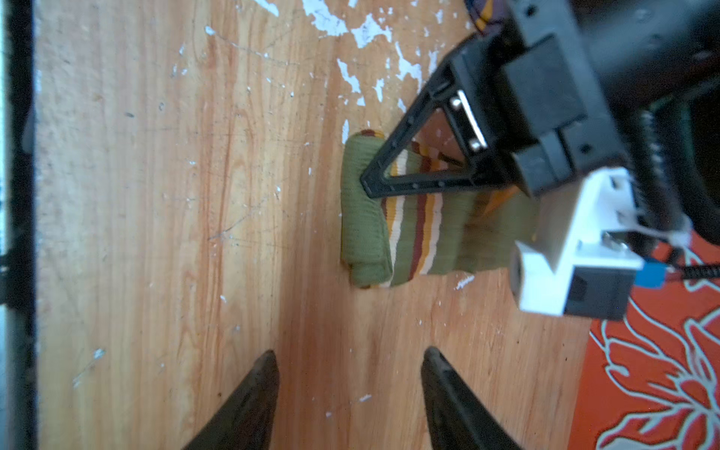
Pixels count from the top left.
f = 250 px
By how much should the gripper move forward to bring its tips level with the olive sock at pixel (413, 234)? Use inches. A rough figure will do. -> 4 inches
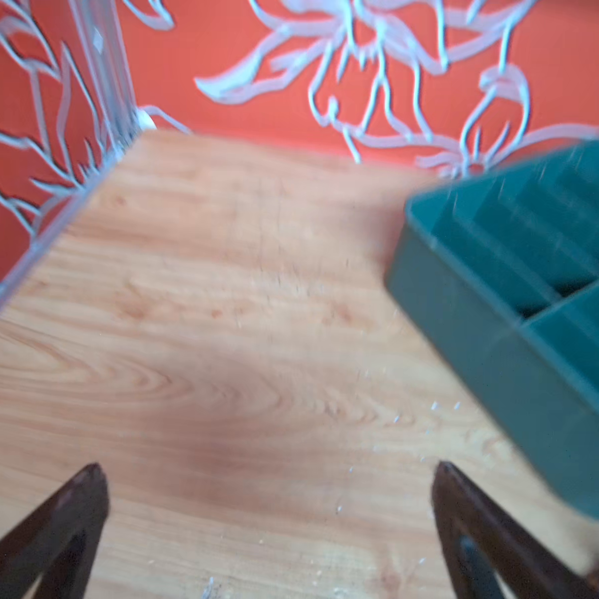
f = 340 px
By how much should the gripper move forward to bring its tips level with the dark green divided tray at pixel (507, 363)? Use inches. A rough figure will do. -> 4 inches
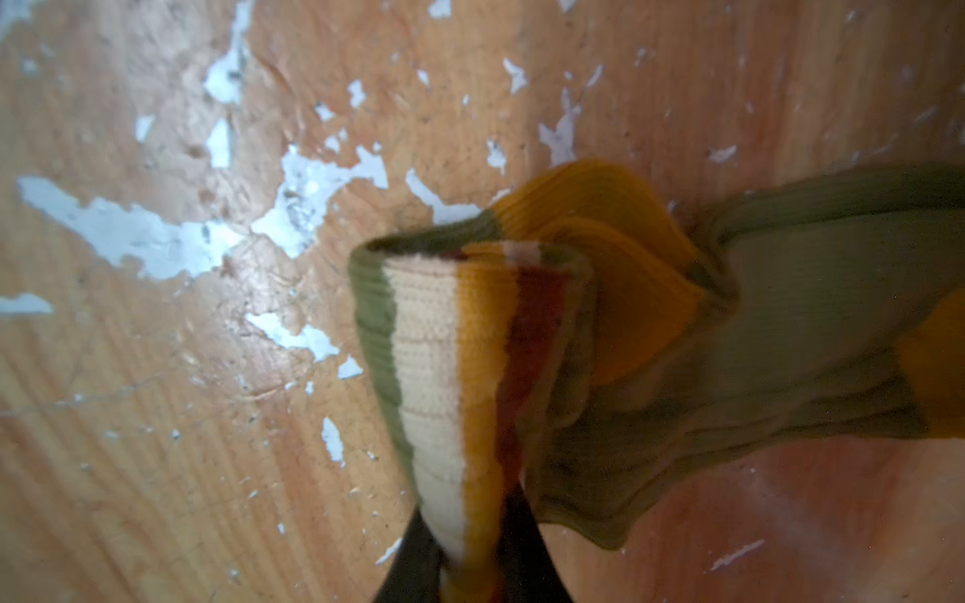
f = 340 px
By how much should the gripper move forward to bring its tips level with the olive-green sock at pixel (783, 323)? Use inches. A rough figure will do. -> 1 inch
